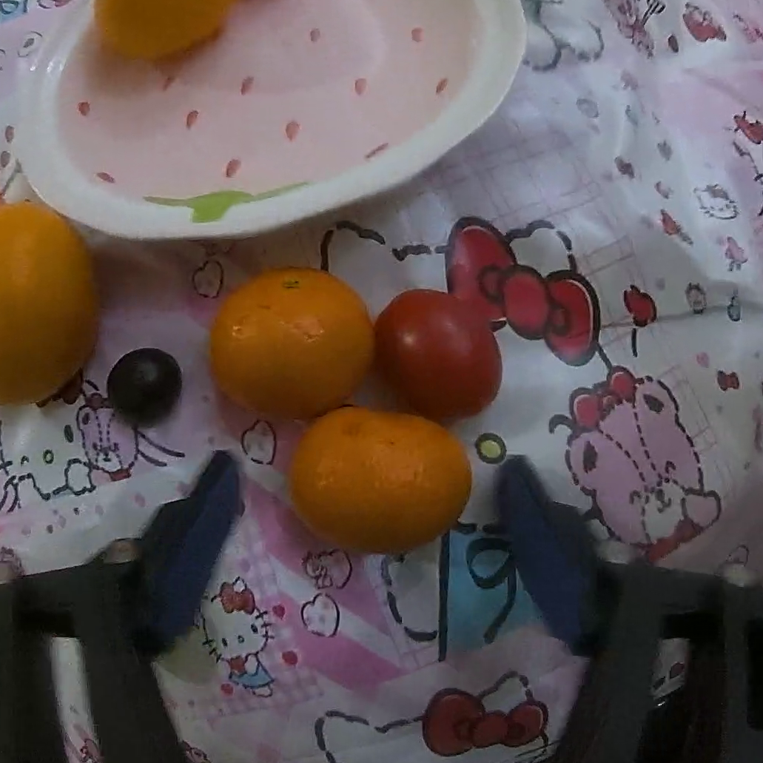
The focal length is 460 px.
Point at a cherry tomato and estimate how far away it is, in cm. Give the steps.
Pixel: (437, 347)
Edges: (389, 304), (488, 403)
Apparent size = √((488 − 389)² + (403 − 304)²) = 140 px
True size ≈ 3.8 cm
Depth = focal length × true size ÷ apparent size = 460 × 3.8 ÷ 140 = 12.5 cm
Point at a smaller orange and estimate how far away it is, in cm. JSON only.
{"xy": [374, 481], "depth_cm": 9.7}
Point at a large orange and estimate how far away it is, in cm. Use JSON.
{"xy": [13, 297], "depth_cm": 9.5}
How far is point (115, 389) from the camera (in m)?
0.127
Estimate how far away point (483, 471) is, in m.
0.126
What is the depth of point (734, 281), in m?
0.127
